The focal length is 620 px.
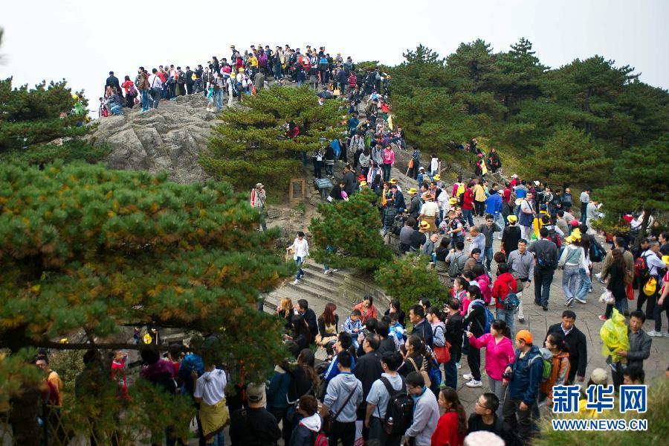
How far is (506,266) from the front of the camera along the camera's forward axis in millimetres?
10469

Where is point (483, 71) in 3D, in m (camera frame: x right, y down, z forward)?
(8.79, -8.90, 36.56)

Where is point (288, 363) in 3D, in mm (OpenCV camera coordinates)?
(-564, 1705, 7527)

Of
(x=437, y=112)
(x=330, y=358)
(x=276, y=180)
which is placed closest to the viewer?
(x=330, y=358)

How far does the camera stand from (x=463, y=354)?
1142 cm

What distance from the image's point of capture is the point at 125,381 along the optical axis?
731 centimetres

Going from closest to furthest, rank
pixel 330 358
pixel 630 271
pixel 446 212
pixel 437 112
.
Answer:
1. pixel 330 358
2. pixel 630 271
3. pixel 446 212
4. pixel 437 112

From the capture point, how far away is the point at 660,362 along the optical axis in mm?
10492

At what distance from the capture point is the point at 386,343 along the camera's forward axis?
8492mm

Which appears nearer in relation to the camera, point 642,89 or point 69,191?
point 69,191

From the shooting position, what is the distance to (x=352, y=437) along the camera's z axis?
7.52 meters

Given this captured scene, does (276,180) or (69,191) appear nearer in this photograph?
(69,191)

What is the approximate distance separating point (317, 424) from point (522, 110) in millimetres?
31257

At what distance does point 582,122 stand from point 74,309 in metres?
33.0

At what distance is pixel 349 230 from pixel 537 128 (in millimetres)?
21925

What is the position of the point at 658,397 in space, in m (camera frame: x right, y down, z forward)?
(3.23, 1.73, 6.16)

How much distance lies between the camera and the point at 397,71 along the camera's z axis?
115ft

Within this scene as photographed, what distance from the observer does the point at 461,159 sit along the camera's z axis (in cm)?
3036

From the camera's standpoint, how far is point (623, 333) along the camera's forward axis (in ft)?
27.5

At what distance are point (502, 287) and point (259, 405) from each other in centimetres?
503

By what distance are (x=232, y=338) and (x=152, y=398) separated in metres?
1.06

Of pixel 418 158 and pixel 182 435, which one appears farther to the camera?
pixel 418 158

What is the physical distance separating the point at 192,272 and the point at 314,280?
10.6 m
